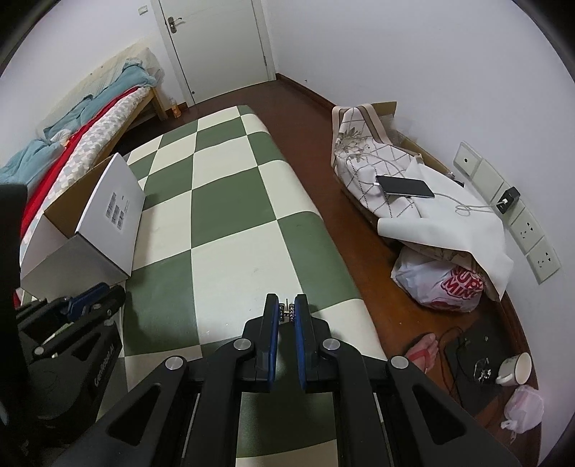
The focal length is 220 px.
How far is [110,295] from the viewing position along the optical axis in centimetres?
12.9

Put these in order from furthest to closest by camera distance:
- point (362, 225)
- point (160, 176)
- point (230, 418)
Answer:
point (362, 225)
point (160, 176)
point (230, 418)

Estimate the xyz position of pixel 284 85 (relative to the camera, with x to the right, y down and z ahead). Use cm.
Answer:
(-1.6, -145.5, 165.7)

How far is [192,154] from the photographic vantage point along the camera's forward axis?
26.2cm

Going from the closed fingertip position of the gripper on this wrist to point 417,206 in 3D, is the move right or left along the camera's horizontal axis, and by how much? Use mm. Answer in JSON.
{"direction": "right", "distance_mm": 305}

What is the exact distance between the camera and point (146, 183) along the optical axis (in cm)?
24.7

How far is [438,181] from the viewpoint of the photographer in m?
0.491

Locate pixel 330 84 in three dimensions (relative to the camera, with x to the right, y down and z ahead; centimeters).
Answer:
(25.4, -91.5, 101.5)

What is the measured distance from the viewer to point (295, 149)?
0.990 meters

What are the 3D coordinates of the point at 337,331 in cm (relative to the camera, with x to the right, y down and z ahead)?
(3.0, 5.2, 12.2)

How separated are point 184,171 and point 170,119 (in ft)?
6.602

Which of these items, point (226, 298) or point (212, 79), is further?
point (212, 79)

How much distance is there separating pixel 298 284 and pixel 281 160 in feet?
0.457

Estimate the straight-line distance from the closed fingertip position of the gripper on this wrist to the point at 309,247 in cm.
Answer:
4.6

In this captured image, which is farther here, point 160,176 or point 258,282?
point 160,176

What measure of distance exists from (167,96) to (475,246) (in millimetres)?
2429

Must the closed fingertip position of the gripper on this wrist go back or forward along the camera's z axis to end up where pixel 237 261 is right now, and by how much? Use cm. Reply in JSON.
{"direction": "forward", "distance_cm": 3.0}

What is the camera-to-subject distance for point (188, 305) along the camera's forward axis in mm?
144

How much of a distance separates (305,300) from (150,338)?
0.396 ft

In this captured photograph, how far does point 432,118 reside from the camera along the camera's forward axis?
0.496 m

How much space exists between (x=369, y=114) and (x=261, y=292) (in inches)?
25.54

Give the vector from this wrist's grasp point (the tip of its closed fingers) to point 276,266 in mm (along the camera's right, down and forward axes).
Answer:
(-7, -21, 23)

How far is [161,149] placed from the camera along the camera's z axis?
298 mm

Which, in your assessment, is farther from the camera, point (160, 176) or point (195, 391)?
point (160, 176)

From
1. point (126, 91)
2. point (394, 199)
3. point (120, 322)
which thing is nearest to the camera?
point (120, 322)

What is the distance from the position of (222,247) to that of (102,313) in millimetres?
108

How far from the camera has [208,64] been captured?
146.8 cm
